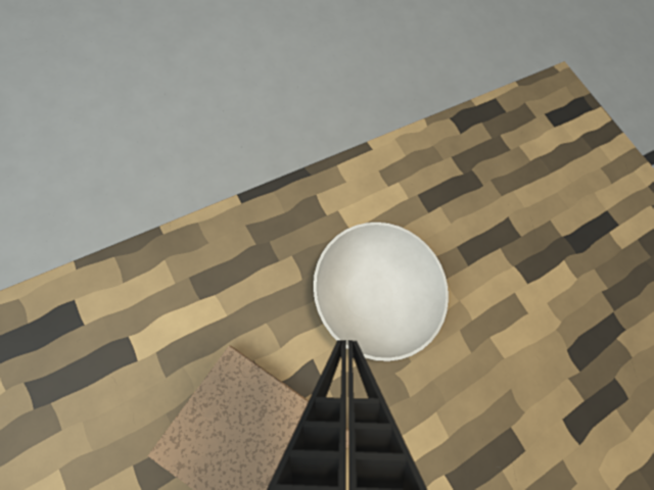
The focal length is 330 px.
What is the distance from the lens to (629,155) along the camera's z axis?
0.590 metres

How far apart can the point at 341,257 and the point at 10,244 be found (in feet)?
3.527

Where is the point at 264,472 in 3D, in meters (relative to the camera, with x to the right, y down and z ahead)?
(-0.066, 0.237, 0.345)

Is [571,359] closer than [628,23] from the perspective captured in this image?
Yes

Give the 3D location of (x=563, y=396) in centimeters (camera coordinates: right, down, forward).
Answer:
(31.6, 20.2, 44.0)

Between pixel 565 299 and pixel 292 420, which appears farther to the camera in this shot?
pixel 565 299

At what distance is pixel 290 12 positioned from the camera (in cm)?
138.3

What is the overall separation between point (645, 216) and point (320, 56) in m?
1.200

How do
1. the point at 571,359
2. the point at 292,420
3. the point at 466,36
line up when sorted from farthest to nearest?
1. the point at 466,36
2. the point at 571,359
3. the point at 292,420

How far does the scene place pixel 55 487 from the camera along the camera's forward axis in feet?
1.097

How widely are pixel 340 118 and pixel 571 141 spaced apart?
83.5 cm

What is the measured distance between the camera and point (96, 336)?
38.0cm

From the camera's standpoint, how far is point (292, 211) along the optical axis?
462mm

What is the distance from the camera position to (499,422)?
0.418 metres

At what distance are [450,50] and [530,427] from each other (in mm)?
1530

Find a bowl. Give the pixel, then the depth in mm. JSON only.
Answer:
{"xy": [381, 290], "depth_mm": 443}

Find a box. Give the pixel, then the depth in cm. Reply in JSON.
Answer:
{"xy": [231, 428], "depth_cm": 35.2}

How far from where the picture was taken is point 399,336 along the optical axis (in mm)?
410

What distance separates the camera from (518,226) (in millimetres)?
510
